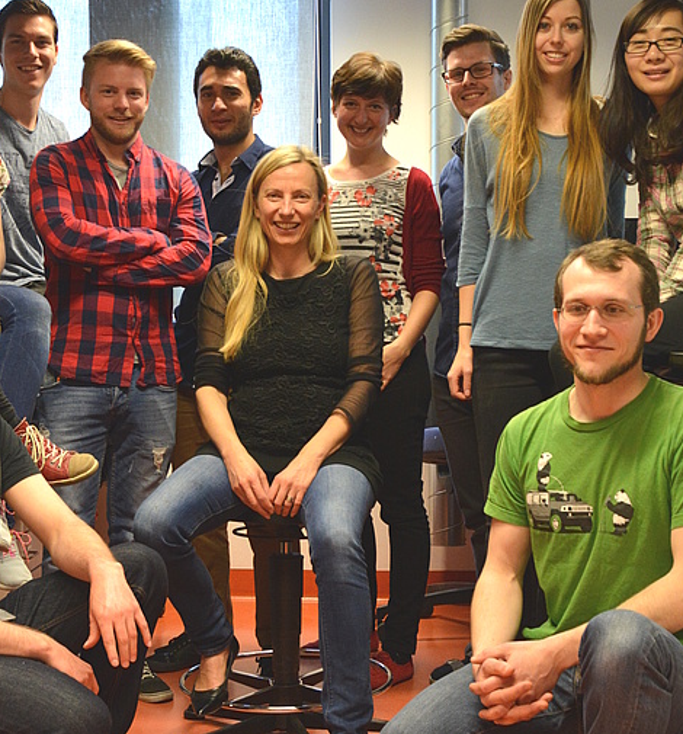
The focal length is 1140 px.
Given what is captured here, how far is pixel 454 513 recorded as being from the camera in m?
4.12

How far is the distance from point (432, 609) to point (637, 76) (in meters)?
2.05

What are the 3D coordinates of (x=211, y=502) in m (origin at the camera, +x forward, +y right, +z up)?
(2.44, -0.28, -0.29)

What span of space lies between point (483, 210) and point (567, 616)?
41.0 inches

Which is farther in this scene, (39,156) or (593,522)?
(39,156)

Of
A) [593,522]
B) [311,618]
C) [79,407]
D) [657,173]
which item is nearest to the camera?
[593,522]

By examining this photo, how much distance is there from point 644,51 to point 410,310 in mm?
882

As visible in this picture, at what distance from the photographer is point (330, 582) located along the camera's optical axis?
2234 millimetres

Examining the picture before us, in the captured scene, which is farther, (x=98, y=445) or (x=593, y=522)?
(x=98, y=445)

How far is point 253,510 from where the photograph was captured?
2.47m

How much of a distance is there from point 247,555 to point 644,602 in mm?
2442

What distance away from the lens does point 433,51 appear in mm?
4383

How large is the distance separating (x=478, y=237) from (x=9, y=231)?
1249 millimetres

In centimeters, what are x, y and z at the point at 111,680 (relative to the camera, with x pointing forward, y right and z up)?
(208, -43, -58)

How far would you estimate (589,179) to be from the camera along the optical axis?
2.46 meters

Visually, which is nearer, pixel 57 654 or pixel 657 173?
pixel 57 654

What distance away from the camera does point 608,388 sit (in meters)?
1.95

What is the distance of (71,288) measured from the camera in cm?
290

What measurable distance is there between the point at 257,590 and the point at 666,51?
1.83 m

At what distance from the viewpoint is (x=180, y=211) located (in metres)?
3.00

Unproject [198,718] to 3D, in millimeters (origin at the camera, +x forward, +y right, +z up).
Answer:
(2683, -342, -840)

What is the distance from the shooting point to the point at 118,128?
2933mm

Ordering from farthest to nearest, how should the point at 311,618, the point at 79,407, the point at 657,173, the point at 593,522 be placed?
the point at 311,618, the point at 79,407, the point at 657,173, the point at 593,522
